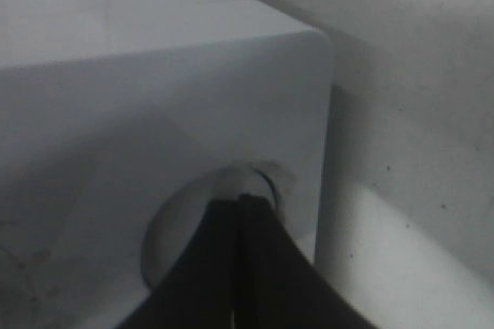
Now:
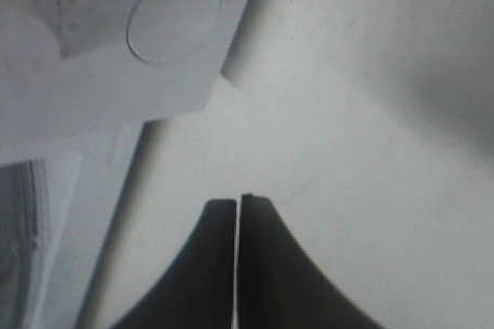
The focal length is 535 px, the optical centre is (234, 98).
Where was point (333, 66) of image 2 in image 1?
[483, 270]
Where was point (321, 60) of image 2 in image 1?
[460, 259]
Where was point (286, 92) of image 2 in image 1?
[417, 308]
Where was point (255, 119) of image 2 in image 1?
out of view
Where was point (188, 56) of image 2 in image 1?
hidden
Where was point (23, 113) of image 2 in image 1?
out of view
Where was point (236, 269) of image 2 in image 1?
on the gripper
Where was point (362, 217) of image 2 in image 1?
out of view
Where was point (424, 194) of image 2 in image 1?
out of view
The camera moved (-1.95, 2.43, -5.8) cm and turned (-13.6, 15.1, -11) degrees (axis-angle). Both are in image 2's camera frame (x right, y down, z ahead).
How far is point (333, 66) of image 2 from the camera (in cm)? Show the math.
Same point in image 1: (483, 270)
Lens distortion: small
Corrected for the turn = (483, 270) rotated by (13.6, -15.1, 11) degrees = (299, 156)
Disparity in y = 156 − 66 = 90 px
Pixels from centre = 156 − 98 = 58 px
Depth = (focal length × move down − pixels from centre × move ahead) ÷ disparity = (535 × 2.43 − 58 × (-5.8)) ÷ 90 = (1300.05 − (-336.4)) ÷ 90 = 1636.45 ÷ 90 = 18.2 cm
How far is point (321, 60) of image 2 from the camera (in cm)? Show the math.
Same point in image 1: (460, 259)
Lens distortion: small
Corrected for the turn = (460, 259) rotated by (13.6, -15.1, 11) degrees = (282, 144)
Disparity in y = 144 − 60 = 84 px
Pixels from centre = 144 − 98 = 46 px
Depth = (focal length × move down − pixels from centre × move ahead) ÷ disparity = (535 × 2.43 − 46 × (-5.8)) ÷ 84 = (1300.05 − (-266.8)) ÷ 84 = 1566.85 ÷ 84 = 18.7 cm
